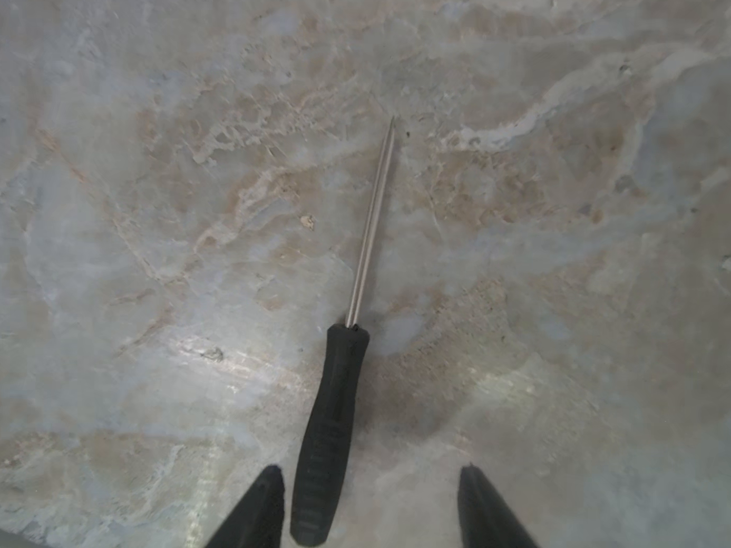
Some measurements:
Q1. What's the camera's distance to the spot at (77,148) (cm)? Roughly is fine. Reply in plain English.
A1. It's 14 cm away.

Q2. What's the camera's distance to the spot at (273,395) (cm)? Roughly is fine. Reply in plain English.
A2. It's 14 cm away.

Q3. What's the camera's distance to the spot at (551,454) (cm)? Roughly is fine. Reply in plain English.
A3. It's 13 cm away.

